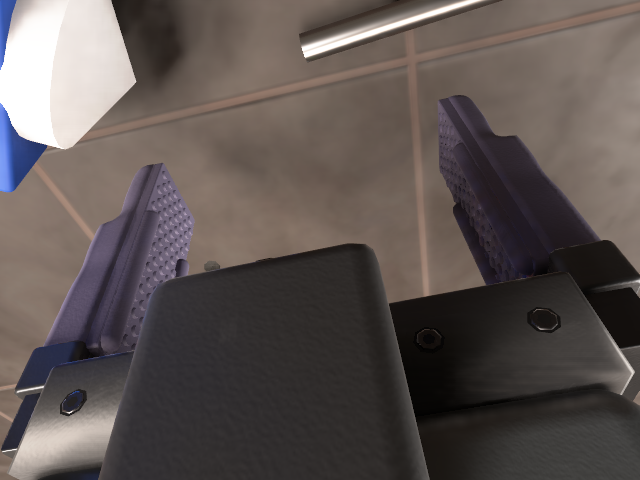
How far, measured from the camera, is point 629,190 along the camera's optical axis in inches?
8.40

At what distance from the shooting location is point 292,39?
0.508 ft

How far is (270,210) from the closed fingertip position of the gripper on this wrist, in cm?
5.6

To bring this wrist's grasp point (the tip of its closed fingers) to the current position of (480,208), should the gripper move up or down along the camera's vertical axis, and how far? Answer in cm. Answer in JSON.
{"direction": "down", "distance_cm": 1.8}

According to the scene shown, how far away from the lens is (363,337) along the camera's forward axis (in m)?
0.046

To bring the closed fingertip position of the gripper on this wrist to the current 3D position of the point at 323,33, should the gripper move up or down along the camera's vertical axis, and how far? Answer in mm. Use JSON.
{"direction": "up", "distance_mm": 43}

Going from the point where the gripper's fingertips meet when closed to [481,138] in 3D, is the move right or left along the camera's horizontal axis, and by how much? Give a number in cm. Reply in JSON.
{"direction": "right", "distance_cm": 5.0}

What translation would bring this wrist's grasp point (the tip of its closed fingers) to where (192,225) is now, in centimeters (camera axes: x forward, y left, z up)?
(1.0, 4.4, -2.1)

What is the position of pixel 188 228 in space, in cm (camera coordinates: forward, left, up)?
(16.1, 4.9, 0.4)

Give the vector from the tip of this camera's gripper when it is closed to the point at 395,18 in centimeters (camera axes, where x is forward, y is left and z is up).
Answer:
(-1.4, -3.0, 4.6)

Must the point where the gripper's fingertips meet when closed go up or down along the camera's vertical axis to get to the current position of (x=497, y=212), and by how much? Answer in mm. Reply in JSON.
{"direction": "down", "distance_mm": 21}

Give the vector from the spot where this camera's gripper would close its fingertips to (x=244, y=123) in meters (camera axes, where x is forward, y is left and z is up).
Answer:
(0.020, 0.026, 0.020)

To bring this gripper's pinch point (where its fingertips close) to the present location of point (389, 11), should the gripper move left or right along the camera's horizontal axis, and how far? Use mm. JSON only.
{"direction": "right", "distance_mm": 28}

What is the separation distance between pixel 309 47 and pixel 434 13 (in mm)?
42

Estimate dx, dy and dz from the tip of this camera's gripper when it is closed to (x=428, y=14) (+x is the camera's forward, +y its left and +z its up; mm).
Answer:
(-15, -41, 47)

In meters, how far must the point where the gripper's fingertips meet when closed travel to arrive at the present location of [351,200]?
0.055

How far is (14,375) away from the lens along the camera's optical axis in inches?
11.40

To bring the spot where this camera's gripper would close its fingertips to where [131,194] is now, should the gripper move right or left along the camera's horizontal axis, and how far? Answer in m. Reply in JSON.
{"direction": "left", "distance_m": 0.055}
